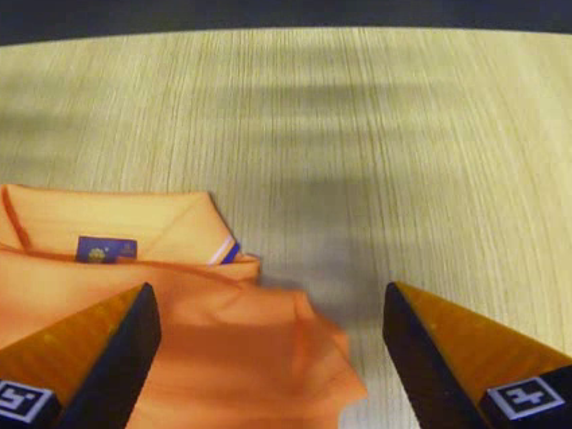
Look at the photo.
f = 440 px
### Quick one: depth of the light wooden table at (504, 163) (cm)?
27.7 cm.

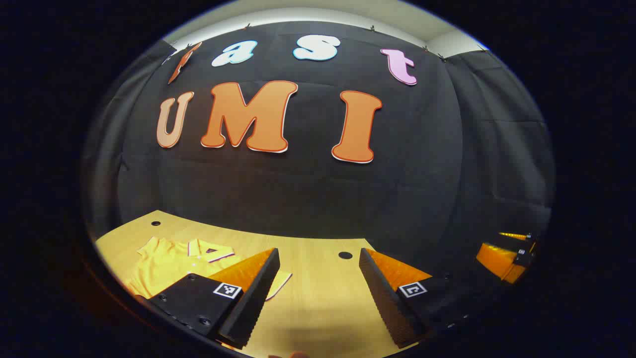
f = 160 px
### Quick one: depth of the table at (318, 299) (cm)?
34.1 cm.

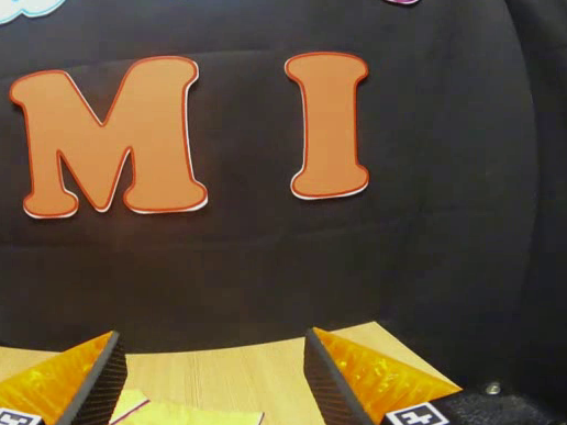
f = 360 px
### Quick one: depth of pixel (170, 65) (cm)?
53.2 cm.

